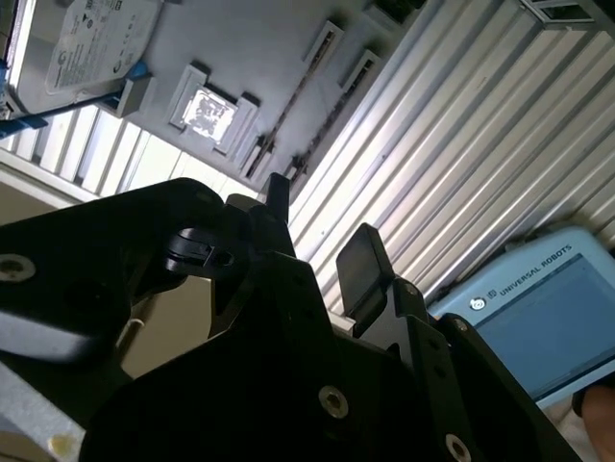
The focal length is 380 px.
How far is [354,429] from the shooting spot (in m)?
0.060

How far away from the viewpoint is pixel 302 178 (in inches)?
13.23

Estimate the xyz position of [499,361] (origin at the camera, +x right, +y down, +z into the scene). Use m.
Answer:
(0.051, 0.035, 0.099)

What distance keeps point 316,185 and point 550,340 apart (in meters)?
0.317

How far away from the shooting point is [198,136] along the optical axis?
33.5cm

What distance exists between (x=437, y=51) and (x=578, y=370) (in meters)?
0.401

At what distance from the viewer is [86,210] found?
3.24 inches

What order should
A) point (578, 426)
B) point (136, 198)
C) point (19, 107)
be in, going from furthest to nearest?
point (578, 426)
point (19, 107)
point (136, 198)

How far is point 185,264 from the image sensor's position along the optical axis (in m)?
0.103

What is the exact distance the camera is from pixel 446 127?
342 millimetres

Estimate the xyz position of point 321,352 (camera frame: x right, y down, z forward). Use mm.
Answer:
(3, 23, 72)

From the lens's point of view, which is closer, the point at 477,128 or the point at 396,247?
the point at 477,128

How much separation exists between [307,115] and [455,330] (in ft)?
0.849

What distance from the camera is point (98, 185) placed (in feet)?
1.218

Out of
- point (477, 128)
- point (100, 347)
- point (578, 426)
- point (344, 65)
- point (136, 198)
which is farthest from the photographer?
point (578, 426)

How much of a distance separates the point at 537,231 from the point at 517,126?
11.9 centimetres

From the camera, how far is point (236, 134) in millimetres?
329

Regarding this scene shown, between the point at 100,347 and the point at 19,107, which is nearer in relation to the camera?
the point at 100,347

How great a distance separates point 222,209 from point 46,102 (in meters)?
0.176

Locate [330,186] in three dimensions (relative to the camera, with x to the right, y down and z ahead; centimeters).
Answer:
(2.3, -4.3, 37.0)

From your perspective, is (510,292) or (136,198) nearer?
(136,198)

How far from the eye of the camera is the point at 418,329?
9.5 cm

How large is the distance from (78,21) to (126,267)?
19.2cm
